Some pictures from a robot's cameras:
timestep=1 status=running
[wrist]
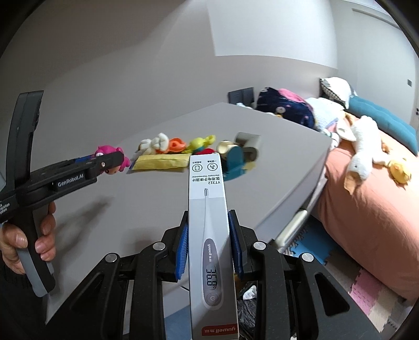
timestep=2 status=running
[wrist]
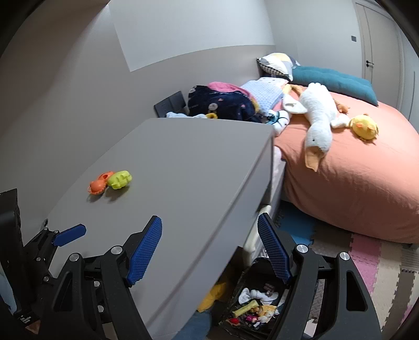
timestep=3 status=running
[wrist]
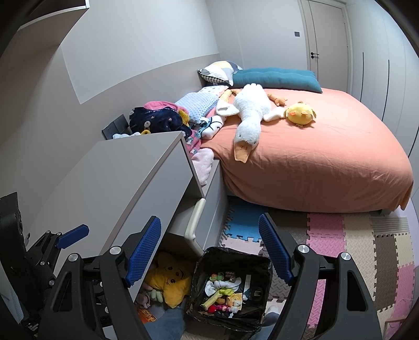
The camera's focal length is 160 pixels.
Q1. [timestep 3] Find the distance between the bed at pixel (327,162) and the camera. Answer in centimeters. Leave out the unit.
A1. 67.3

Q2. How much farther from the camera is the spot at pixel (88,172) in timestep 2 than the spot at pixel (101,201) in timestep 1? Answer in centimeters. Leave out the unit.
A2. 13.4

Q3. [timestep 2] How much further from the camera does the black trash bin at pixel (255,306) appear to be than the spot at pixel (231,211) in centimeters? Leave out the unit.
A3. 34.2

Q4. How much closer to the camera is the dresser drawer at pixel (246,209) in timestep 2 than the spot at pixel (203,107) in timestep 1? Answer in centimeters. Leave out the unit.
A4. 32.2

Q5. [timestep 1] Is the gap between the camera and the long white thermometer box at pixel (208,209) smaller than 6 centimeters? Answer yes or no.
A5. No

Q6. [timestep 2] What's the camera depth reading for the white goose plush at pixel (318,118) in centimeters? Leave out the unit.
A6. 67.8

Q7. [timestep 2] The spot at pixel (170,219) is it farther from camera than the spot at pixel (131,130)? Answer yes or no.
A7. No

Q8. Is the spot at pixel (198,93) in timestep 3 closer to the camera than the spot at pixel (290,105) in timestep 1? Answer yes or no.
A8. No

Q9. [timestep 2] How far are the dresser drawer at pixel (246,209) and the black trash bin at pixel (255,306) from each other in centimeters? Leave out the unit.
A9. 65.7

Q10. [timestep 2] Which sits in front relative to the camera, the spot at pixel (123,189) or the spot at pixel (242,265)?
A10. spot at pixel (123,189)

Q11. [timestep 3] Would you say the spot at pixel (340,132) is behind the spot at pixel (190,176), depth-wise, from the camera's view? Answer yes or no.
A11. Yes

